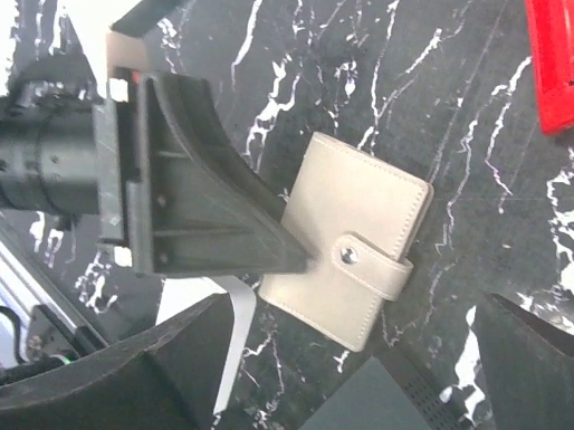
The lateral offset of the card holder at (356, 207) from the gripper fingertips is 2 millimetres right.
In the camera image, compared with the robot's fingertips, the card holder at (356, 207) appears higher.
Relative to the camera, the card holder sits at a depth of 261 millimetres.
